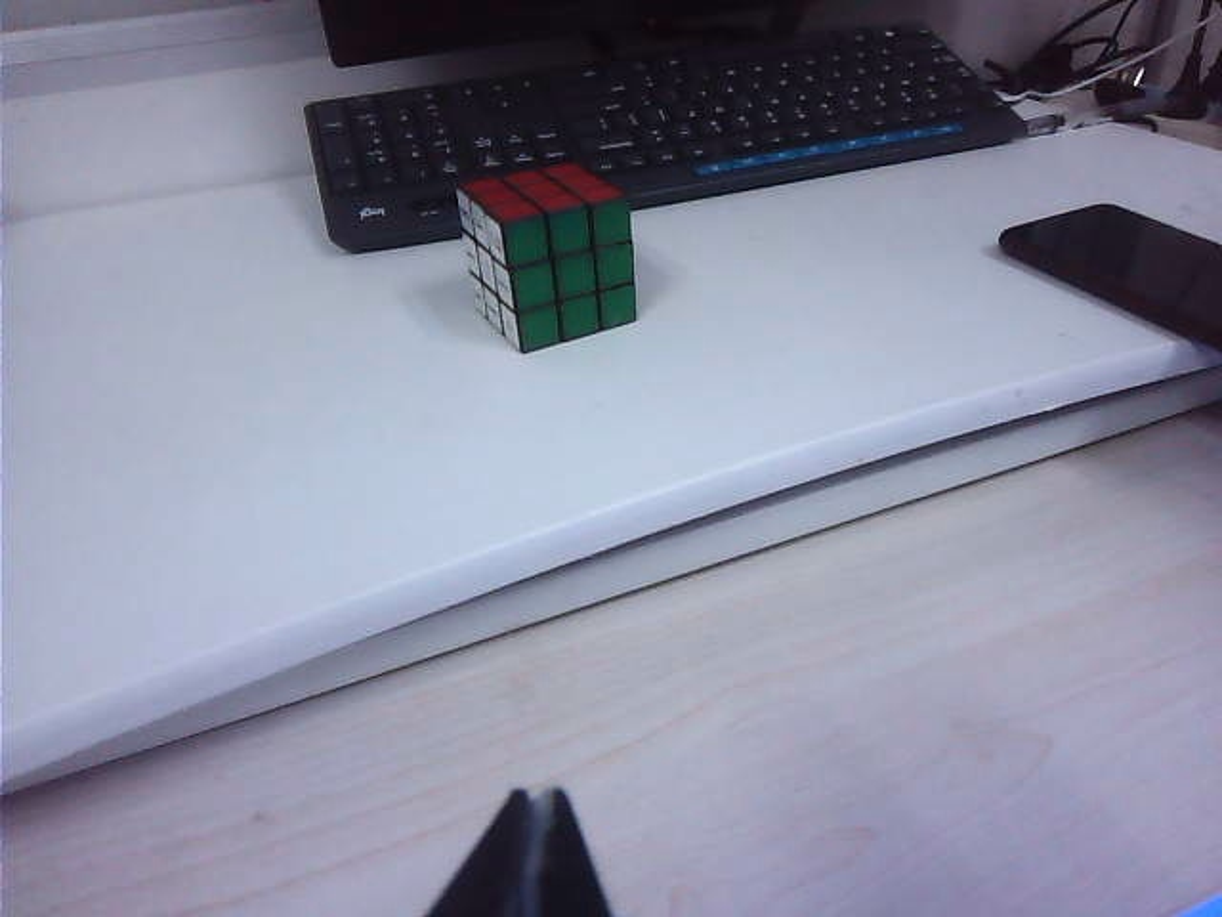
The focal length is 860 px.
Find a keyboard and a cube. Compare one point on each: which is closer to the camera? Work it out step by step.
Keyboard: at (694, 123), depth ~ 53.4 cm
Cube: at (545, 230), depth ~ 34.8 cm
Depths: 34.8 < 53.4
Closer to the camera: cube
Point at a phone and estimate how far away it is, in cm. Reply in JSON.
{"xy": [1152, 268], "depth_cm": 38.0}
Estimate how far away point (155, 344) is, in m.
0.40
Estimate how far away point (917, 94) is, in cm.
56.5
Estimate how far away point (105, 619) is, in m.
0.25
